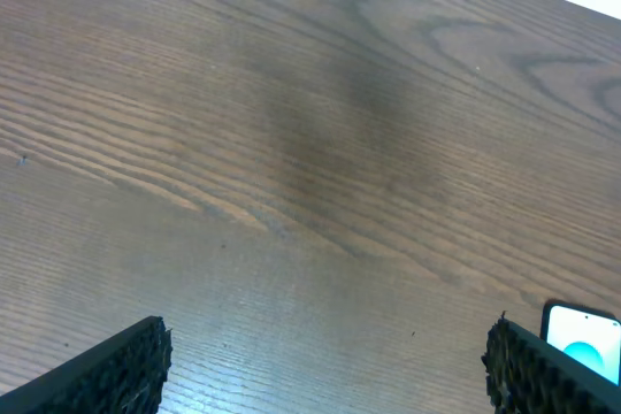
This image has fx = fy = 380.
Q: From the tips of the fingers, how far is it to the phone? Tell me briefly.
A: 13.6 in, roughly.
